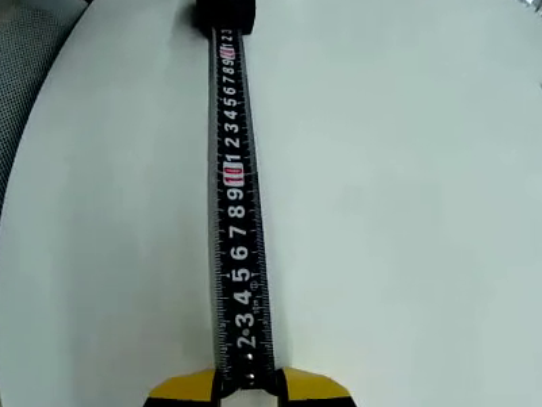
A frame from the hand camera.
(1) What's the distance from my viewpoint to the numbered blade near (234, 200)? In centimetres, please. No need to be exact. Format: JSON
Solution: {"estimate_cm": 13}
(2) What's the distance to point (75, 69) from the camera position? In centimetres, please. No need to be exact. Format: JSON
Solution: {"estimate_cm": 20}
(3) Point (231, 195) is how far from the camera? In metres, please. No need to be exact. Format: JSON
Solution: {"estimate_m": 0.13}
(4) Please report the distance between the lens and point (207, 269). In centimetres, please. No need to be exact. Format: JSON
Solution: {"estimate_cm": 14}
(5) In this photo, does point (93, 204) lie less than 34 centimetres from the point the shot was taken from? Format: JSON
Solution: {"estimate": true}
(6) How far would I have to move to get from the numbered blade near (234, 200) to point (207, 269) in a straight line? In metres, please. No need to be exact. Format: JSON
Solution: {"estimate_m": 0.04}
